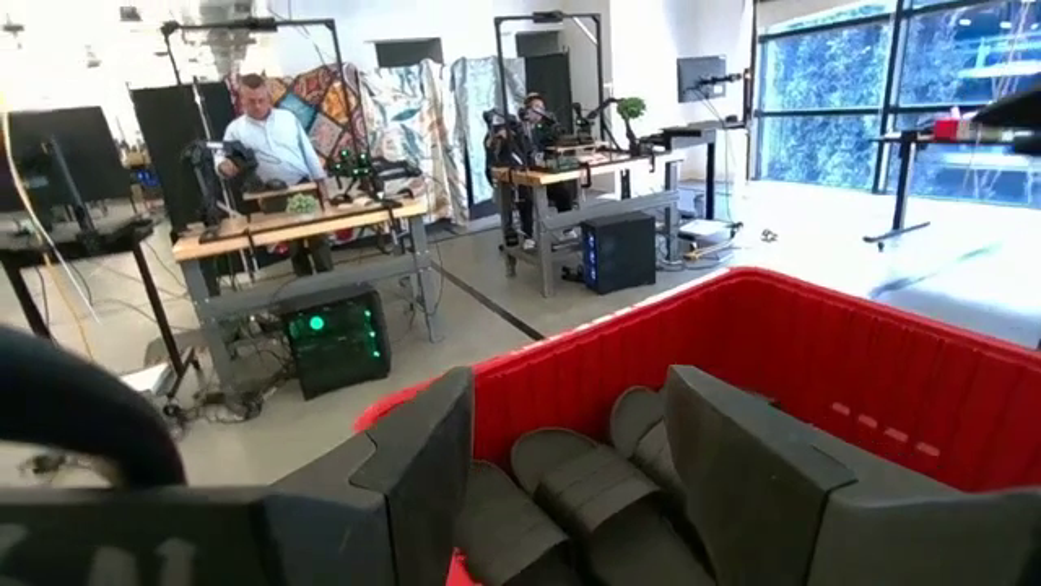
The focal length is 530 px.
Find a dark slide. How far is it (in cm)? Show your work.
Position in the image: (594, 494)
Endpoints: (575, 541), (653, 482)
Apparent size = √((653 - 575)² + (541 - 482)²) = 98 px
True size ≈ 8.8 cm
Distance = focal length × true size / apparent size = 530 × 8.8 / 98 = 47.6 cm
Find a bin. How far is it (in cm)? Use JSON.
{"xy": [916, 388], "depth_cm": 57.2}
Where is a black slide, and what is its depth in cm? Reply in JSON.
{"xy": [511, 539], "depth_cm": 42.5}
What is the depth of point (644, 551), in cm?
45.7
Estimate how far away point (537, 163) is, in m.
3.629
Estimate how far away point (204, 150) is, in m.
2.839
